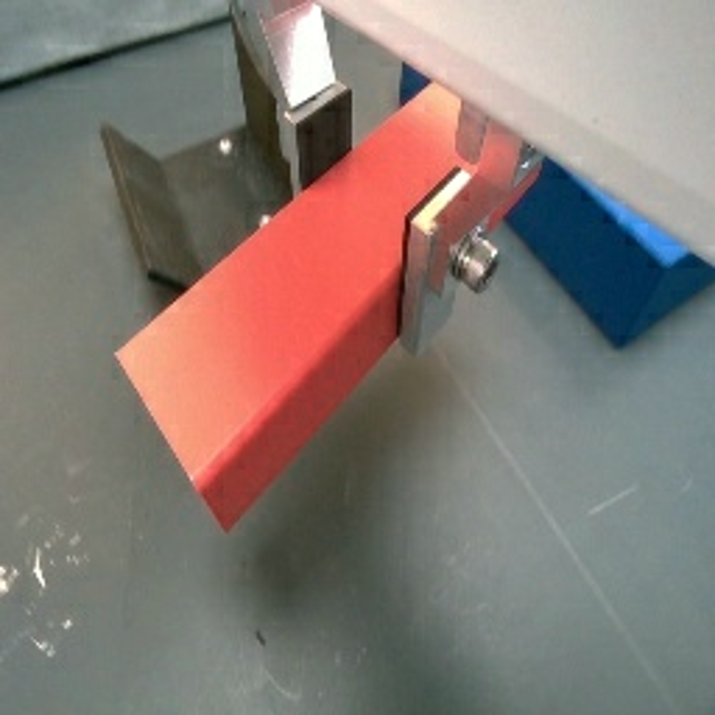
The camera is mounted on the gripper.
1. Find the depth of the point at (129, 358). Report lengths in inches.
I'd say 4.7 in.
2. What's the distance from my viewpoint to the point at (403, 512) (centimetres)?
I'd say 20.2 cm.
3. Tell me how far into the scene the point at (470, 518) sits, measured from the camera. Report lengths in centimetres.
20.0 cm from the camera.
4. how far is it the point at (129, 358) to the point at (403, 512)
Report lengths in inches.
My estimate is 5.1 in.
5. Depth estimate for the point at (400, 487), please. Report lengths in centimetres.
Somewhere near 20.7 cm.
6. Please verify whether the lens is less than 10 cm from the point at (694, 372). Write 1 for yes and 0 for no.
0
